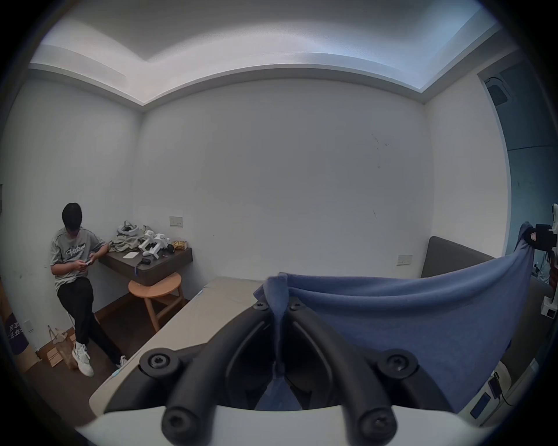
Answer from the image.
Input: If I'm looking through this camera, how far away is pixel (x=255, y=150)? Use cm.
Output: 124.2 cm
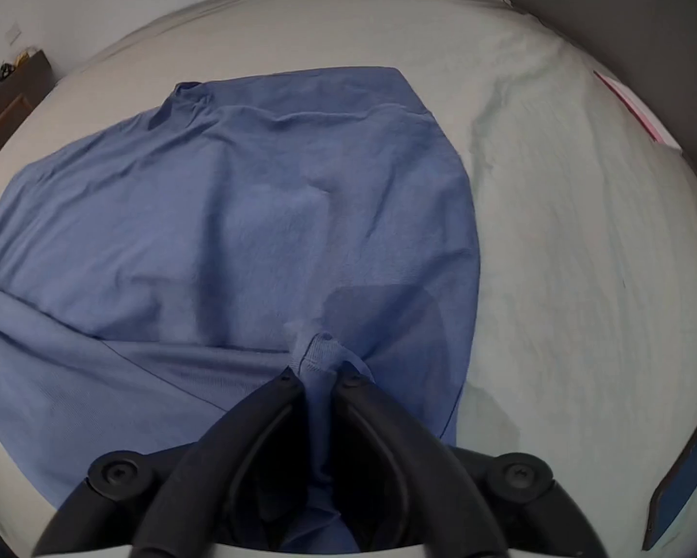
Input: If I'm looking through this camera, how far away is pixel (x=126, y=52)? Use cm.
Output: 43.3 cm
